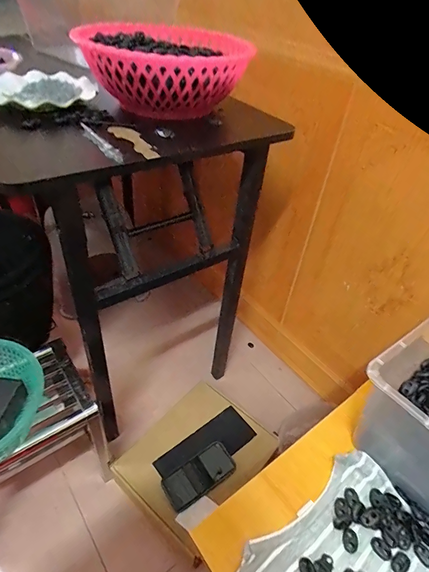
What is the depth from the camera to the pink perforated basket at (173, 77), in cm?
64.7
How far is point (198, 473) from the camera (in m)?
0.83
